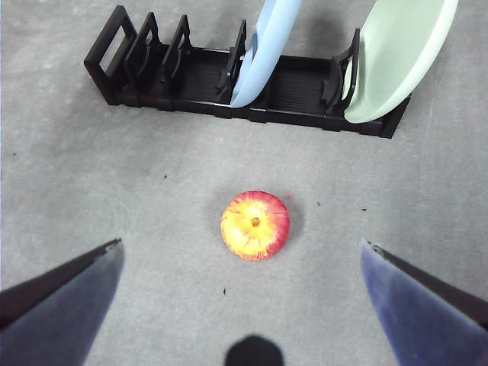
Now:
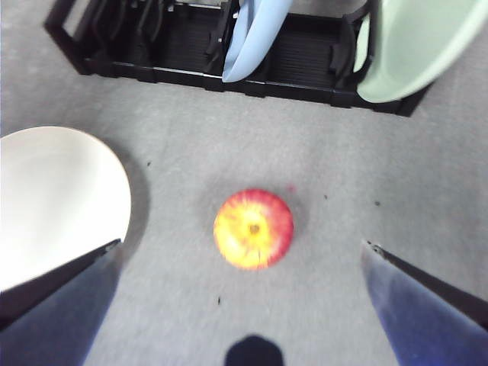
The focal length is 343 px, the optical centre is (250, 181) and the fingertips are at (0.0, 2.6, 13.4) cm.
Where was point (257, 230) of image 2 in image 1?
[257, 222]
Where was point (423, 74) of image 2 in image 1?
[394, 95]
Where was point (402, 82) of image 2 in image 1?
[379, 104]
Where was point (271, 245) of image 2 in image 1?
[269, 235]
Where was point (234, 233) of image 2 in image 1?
[238, 225]
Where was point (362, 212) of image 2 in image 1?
[350, 216]
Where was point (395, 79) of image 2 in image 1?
[375, 104]
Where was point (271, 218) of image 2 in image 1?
[270, 212]
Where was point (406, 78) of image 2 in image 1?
[382, 101]
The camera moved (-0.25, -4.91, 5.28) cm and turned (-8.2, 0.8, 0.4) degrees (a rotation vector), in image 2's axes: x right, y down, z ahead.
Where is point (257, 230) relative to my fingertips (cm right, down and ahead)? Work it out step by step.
Same point in image 1: (257, 222)
Lens distortion: small
Corrected for the turn = (257, 222) rotated by (8.2, -0.8, -0.4) degrees = (252, 173)
Shift in y = 173 − 230 = -57 px
Pixels from centre = 173 − 181 = -8 px
Depth = (focal length × move down − pixels from centre × move ahead) ÷ shift = (343 × (-4.91) − (-8) × 5.28) ÷ (-57) = (-1684.13 − (-42.24)) ÷ (-57) = -1641.89 ÷ (-57) = 28.8 cm
Right of the camera = (x − centre x) × depth ÷ focal length = (257 − 250) × 28.8 ÷ 343 = 0.6 cm
Down from the camera = (y − centre y) × depth ÷ focal length = (230 − 181) × 28.8 ÷ 343 = 4.1 cm
Offset = (right, down, depth) − fingertips = (0.6, 4.1, 28.8) − (0.0, 2.6, 13.4) = (0.6, 1.5, 15.4) cm
Between the fingers? no
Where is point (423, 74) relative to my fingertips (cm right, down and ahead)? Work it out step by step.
Same point in image 1: (394, 95)
Lens distortion: small
Corrected for the turn = (394, 95) rotated by (8.2, -0.8, -0.4) degrees = (394, 40)
Shift in y = 40 − 74 = -34 px
Pixels from centre = 40 − 181 = -141 px
Depth = (focal length × move down − pixels from centre × move ahead) ÷ shift = (343 × (-4.91) − (-141) × 5.28) ÷ (-34) = (-1684.13 − (-744.48)) ÷ (-34) = -939.65 ÷ (-34) = 27.6 cm
Right of the camera = (x − centre x) × depth ÷ focal length = (423 − 250) × 27.6 ÷ 343 = 13.9 cm
Down from the camera = (y − centre y) × depth ÷ focal length = (74 − 181) × 27.6 ÷ 343 = -8.6 cm
Offset = (right, down, depth) − fingertips = (13.9, -8.6, 27.6) − (0.0, 2.6, 13.4) = (13.9, -11.2, 14.2) cm
Between the fingers? no
